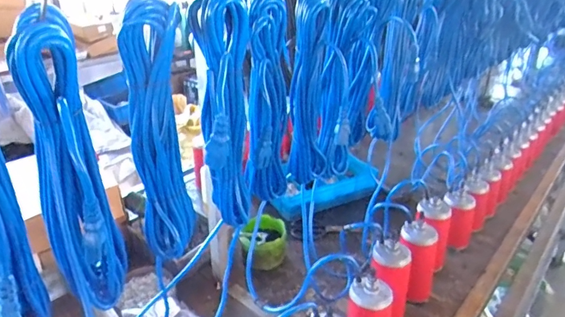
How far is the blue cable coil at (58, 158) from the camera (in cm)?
46.1
